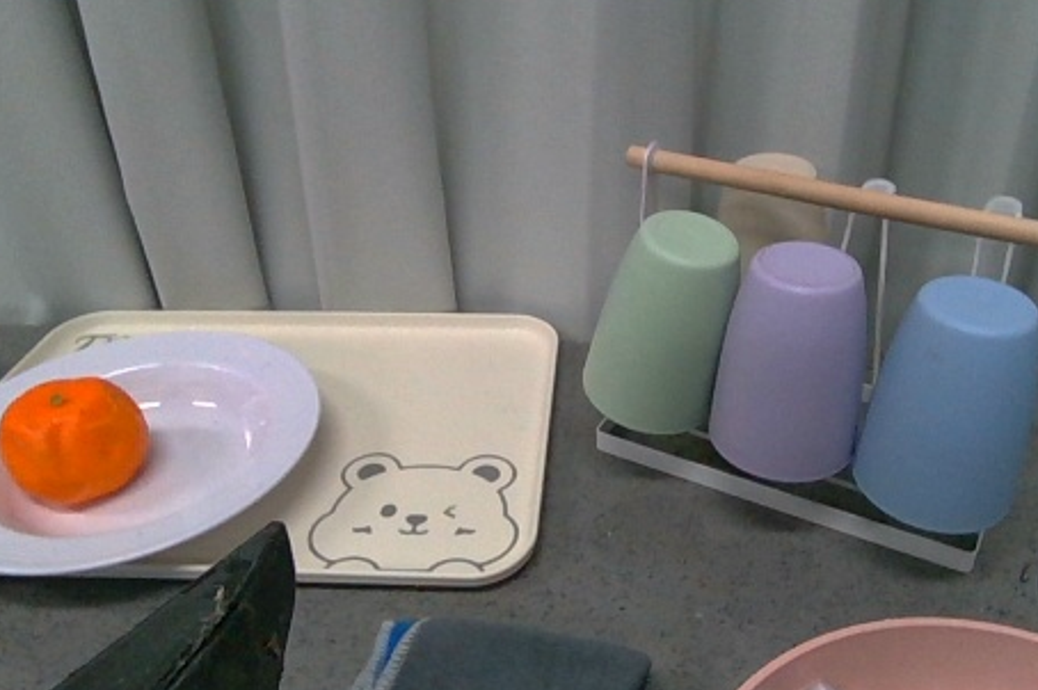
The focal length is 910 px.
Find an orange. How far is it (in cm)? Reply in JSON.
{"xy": [74, 439], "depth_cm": 50.2}
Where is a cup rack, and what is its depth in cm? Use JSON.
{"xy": [835, 503], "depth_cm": 50.8}
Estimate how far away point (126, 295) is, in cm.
70.3
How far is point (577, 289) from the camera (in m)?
0.67
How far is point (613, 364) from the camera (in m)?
0.50
